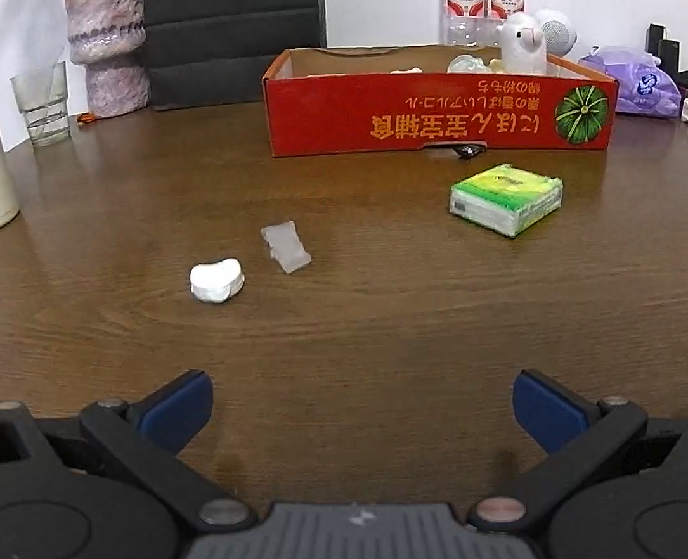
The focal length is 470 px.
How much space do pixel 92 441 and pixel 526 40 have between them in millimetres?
513

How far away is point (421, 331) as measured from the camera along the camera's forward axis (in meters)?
0.202

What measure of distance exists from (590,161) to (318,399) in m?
0.336

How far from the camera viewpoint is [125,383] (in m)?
0.181

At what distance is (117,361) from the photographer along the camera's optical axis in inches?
7.57

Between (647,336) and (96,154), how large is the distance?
1.722 ft

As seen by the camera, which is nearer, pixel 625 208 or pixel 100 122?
pixel 625 208

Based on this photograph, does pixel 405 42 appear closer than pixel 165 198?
No

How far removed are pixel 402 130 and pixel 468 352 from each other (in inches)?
9.74

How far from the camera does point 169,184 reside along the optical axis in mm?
363

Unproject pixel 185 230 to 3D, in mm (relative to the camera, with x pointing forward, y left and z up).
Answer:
(292, 102, 31)

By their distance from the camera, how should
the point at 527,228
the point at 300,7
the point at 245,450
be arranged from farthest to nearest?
the point at 300,7, the point at 527,228, the point at 245,450

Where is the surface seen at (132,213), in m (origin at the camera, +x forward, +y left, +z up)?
(0.321, 0.156, 0.047)

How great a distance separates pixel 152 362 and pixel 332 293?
0.297 ft

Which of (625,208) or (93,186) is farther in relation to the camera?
(93,186)

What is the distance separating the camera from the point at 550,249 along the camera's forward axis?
25.1 cm

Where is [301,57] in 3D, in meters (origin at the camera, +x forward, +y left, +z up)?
(0.538, 0.055, 0.273)

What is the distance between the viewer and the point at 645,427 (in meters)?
0.081

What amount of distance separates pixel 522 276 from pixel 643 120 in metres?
0.449

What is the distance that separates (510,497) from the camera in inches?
2.51

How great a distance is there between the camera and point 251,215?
306mm

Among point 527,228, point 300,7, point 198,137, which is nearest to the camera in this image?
point 527,228

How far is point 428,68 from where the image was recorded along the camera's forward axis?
55.0 centimetres
